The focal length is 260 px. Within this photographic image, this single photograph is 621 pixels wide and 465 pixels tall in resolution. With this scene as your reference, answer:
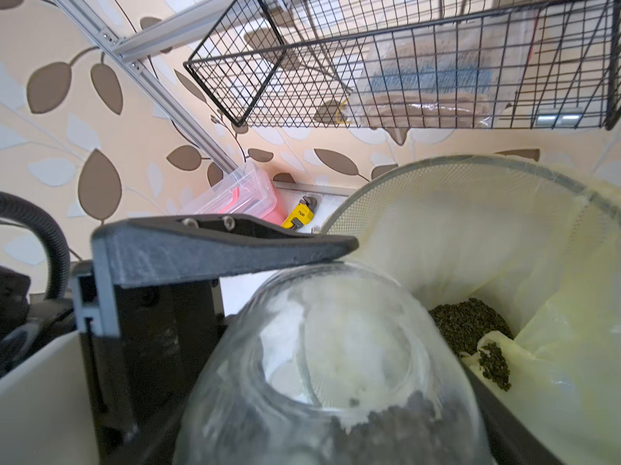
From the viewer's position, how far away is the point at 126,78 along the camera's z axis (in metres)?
0.668

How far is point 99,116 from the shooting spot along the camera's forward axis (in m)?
0.643

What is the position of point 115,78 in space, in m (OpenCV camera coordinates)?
(-0.463, -0.344, 0.653)

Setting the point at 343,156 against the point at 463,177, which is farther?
the point at 343,156

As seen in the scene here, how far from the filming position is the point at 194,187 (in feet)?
2.798

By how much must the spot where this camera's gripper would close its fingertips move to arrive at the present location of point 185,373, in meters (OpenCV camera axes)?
(-0.063, 0.009, 0.026)

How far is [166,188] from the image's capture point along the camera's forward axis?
78.7 cm

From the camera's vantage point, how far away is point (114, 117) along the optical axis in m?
0.665

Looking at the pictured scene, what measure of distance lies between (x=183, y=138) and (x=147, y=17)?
312 mm

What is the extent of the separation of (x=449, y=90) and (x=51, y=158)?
77.5cm

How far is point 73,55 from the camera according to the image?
1.945ft

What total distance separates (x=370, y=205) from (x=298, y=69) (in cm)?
27.6

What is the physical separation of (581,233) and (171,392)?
0.281m

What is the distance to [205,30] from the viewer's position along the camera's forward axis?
449 mm

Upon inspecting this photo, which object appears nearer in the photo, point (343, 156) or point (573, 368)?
point (573, 368)

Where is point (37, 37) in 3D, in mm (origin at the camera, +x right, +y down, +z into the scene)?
(-536, -359, 550)

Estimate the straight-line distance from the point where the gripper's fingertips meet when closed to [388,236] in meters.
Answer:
0.246

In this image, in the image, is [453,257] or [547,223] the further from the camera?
[453,257]

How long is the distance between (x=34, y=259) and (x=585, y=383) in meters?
0.901

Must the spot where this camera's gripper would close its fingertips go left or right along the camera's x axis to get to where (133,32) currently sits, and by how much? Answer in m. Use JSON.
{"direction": "left", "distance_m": 0.380}

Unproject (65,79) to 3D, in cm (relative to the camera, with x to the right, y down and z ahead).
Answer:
(-51.9, -30.5, 59.1)

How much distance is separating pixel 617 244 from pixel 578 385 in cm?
9.9

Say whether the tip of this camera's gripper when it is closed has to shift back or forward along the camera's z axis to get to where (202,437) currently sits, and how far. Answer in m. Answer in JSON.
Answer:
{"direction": "back", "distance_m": 0.026}

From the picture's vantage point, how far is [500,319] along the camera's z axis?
376 mm

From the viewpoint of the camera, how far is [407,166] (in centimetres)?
26.3

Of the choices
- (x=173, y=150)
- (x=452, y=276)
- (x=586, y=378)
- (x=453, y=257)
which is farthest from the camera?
(x=173, y=150)

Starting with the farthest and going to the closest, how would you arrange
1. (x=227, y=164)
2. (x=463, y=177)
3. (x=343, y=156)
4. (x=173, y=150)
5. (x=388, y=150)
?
(x=227, y=164) > (x=173, y=150) > (x=343, y=156) > (x=388, y=150) > (x=463, y=177)
